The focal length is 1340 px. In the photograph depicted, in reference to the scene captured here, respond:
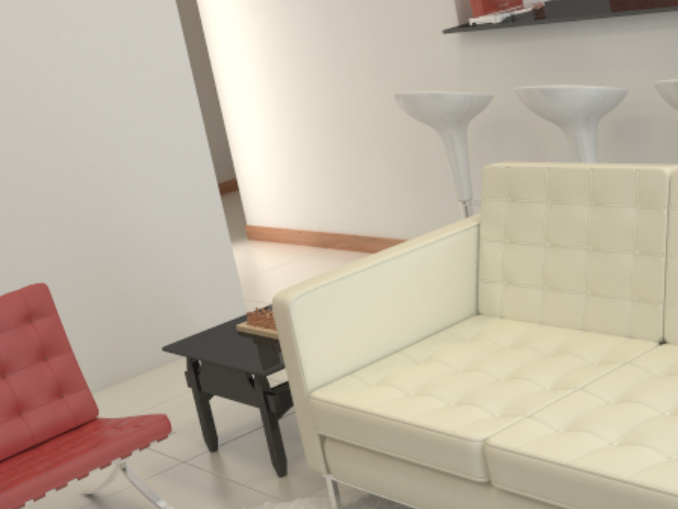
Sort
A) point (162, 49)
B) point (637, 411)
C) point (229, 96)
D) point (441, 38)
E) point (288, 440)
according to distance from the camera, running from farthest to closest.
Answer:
1. point (229, 96)
2. point (441, 38)
3. point (162, 49)
4. point (288, 440)
5. point (637, 411)

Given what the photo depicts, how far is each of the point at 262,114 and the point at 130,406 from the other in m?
2.76

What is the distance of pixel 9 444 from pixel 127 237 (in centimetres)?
183

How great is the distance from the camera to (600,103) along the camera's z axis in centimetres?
529

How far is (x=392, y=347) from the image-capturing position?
168 inches

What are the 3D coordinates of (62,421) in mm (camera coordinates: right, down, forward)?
(-930, 563, 4500)

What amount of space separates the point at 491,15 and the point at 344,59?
1.27 m

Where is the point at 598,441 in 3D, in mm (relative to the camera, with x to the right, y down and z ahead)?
(637, 459, 3297)

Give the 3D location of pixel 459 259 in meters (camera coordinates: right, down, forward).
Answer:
(0.39, 0.02, 4.40)

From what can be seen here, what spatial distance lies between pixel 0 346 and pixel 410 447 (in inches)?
60.8

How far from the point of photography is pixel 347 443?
400 centimetres

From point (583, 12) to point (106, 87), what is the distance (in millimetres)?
2108

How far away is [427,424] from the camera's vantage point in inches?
142

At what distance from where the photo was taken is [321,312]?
161 inches

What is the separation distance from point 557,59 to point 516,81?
294 mm

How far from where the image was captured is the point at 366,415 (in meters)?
3.81

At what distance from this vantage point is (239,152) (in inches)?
328

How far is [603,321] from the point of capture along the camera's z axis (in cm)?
401

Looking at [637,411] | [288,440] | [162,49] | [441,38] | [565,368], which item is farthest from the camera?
[441,38]

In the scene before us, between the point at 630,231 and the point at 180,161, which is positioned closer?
the point at 630,231

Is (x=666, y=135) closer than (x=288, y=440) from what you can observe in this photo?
No

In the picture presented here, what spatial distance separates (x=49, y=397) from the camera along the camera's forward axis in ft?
14.8
